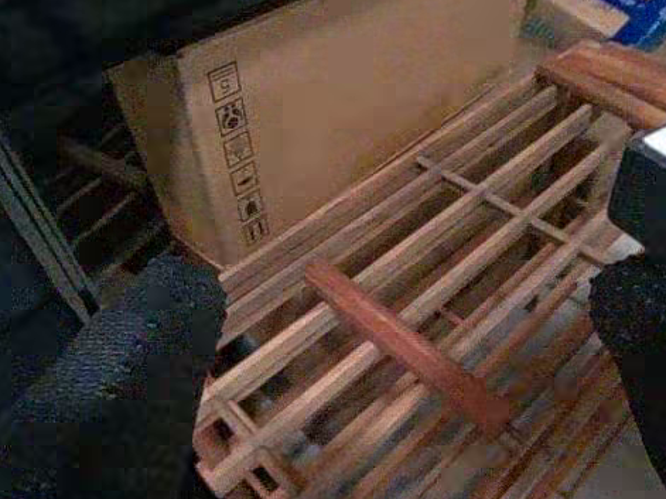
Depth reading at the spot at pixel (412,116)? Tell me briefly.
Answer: I'd estimate 57.1 centimetres.
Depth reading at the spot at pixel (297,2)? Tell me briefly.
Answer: I'd estimate 40.6 centimetres.
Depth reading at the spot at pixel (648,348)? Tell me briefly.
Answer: I'd estimate 8.4 centimetres.
